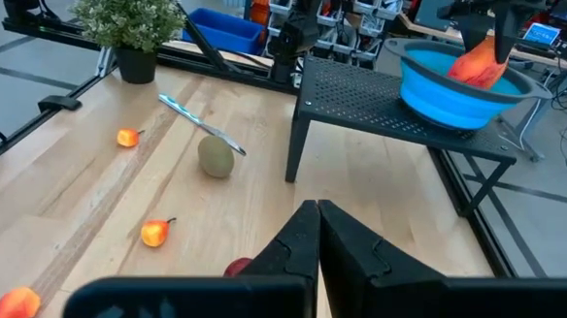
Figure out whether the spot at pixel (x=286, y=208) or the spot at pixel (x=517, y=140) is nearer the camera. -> The spot at pixel (x=286, y=208).
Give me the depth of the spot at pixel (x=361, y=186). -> 54.0 cm.
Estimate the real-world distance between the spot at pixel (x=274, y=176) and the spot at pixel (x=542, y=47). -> 261.6 cm.
